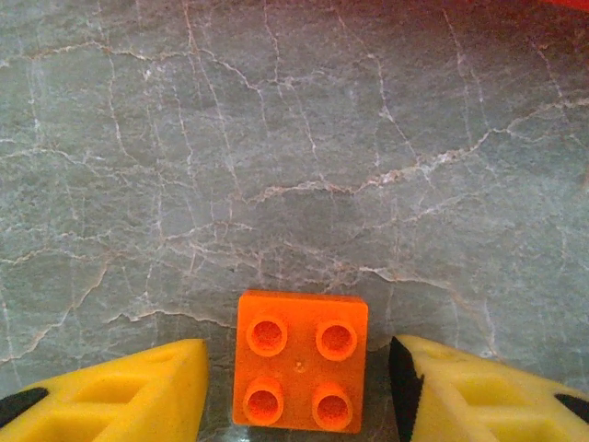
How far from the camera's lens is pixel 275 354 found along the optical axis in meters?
0.083

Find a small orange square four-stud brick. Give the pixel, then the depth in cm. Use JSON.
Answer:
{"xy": [299, 359], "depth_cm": 8.5}

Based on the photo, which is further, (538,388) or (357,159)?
(357,159)

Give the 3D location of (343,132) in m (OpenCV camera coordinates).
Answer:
(0.014, -0.024, 0.097)

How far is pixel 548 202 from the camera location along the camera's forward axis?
0.095 metres

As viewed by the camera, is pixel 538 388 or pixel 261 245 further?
pixel 261 245

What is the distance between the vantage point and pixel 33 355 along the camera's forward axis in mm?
99

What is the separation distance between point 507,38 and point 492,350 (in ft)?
0.274

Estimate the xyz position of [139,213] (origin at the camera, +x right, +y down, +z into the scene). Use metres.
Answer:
(-0.041, -0.002, 0.099)

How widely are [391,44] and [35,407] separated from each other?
0.112 metres

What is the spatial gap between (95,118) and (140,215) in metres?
0.030

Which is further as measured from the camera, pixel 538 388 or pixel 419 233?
pixel 419 233

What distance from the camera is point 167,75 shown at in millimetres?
99

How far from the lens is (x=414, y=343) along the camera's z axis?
0.084 meters

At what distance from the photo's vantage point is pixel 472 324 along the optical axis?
9.5cm

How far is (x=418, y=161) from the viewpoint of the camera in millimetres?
96

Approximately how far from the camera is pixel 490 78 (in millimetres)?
96
